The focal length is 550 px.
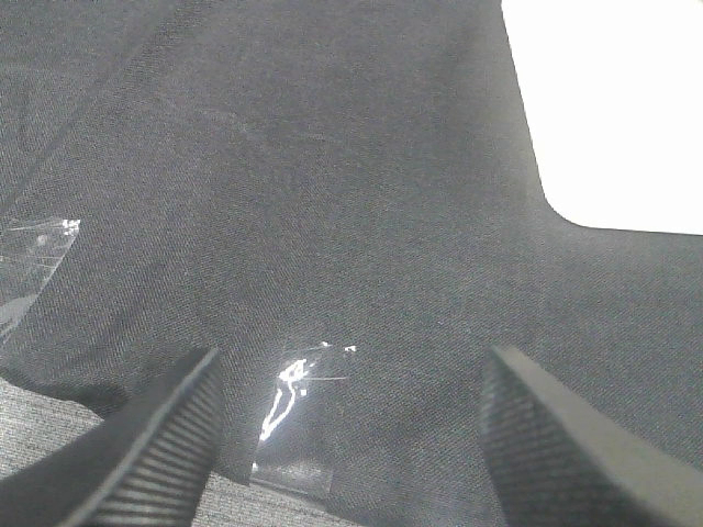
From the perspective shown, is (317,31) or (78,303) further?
(317,31)

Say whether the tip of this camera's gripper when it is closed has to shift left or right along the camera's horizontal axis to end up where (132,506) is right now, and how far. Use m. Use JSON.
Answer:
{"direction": "left", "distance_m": 0.030}

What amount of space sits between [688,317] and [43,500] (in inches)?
16.87

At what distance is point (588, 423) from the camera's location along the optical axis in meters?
0.086

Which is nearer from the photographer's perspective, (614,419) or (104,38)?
(614,419)

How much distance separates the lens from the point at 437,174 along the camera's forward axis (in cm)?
44.7

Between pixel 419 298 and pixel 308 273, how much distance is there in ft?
0.260

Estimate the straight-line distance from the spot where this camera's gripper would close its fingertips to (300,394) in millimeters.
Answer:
228

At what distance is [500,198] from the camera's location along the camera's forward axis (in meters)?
0.439

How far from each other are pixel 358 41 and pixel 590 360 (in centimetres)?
35.4

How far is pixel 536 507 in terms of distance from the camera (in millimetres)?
94

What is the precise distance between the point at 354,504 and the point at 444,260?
17.5cm

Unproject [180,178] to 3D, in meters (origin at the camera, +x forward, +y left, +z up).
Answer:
(0.420, 0.130, 0.050)

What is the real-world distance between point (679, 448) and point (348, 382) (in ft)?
0.679

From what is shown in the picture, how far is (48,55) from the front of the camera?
1.567 ft

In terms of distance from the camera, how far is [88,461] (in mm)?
75

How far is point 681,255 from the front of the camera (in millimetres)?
424

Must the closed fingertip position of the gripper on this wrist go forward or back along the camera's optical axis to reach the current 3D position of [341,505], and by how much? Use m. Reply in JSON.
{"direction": "forward", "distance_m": 0.186}

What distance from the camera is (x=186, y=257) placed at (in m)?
0.382

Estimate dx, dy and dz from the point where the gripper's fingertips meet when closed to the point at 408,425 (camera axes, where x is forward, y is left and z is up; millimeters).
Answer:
(213, -34, -78)

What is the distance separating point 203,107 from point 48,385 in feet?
0.812

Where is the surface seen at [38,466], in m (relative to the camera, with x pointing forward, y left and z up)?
(0.072, 0.041, -0.029)

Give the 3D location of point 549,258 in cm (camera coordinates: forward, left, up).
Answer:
(41.1, -14.8, -1.1)

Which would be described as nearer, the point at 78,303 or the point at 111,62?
the point at 78,303

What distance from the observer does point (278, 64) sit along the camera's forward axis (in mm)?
503
